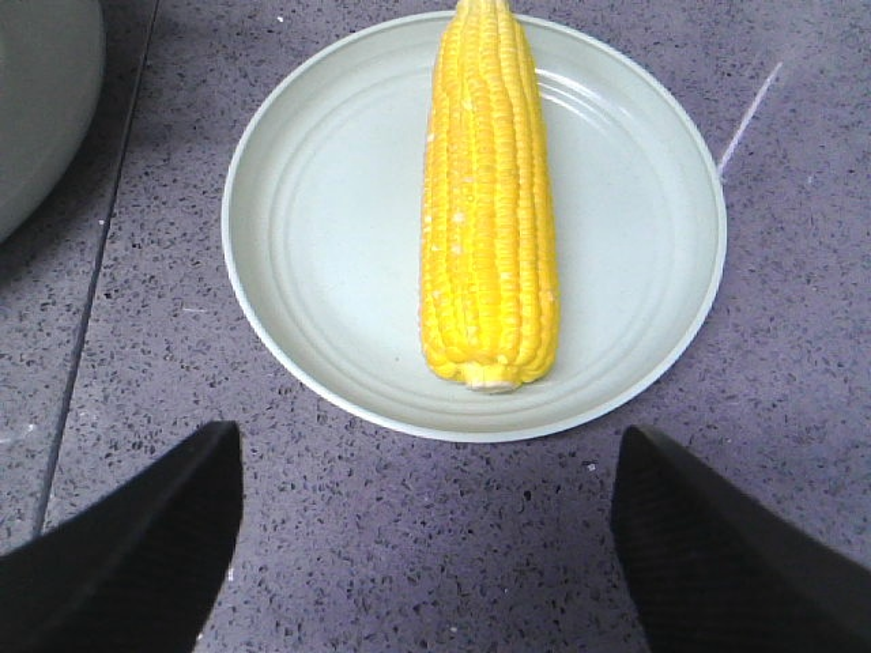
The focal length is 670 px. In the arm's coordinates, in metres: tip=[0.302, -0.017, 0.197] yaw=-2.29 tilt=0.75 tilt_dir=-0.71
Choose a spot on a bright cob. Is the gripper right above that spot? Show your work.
Bright cob: pixel (487, 244)
Spot straight below the gripper: (432, 524)
Gap right in the image ≈ 0.017 m
Gap up in the image ≈ 0.088 m
Image right, in the arm's axes = (cos(yaw), sin(yaw)) = (cos(-2.29), sin(-2.29)) = (-0.659, -0.752)
Image up, in the arm's axes = (-sin(yaw), cos(yaw)) = (0.752, -0.659)
Move = gap right · image right + gap up · image up = 0.017 · (-0.659, -0.752) + 0.088 · (0.752, -0.659) = (0.055, -0.071) m
Target = tip + move = (0.302, -0.017) + (0.055, -0.071) = (0.357, -0.088) m
Distance to move = √(0.055² + (-0.071)²) = 0.090 m
Lined up (within 0.02 m)? 0.090 ≥ 0.02, so no
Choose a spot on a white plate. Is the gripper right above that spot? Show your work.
White plate: pixel (321, 193)
Spot straight below the gripper: (432, 524)
Gap right in the image ≈ -0.049 m
Gap up in the image ≈ 0.133 m
Image right, in the arm's axes = (cos(yaw), sin(yaw)) = (cos(-2.29), sin(-2.29)) = (-0.659, -0.752)
Image up, in the arm's axes = (-sin(yaw), cos(yaw)) = (0.752, -0.659)
Move = gap right · image right + gap up · image up = -0.049 · (-0.659, -0.752) + 0.133 · (0.752, -0.659) = (0.132, -0.051) m
Target = tip + move = (0.302, -0.017) + (0.132, -0.051) = (0.434, -0.068) m
Distance to move = √(0.132² + (-0.051)²) = 0.142 m
Lined up (within 0.02 m)? 0.142 ≥ 0.02, so no
